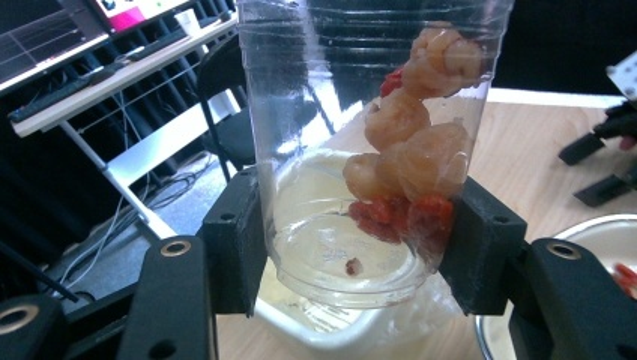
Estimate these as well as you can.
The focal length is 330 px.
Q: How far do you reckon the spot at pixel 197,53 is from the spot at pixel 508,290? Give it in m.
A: 2.04 metres
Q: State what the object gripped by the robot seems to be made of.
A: Transparent plastic
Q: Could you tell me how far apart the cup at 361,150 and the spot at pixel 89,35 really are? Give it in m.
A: 1.84 metres
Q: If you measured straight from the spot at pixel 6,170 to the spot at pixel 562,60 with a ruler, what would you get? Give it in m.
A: 2.33 metres
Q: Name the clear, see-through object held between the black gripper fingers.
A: A clear cup
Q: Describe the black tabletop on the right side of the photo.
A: The tabletop on the right isn't black; it is a light wood colour.
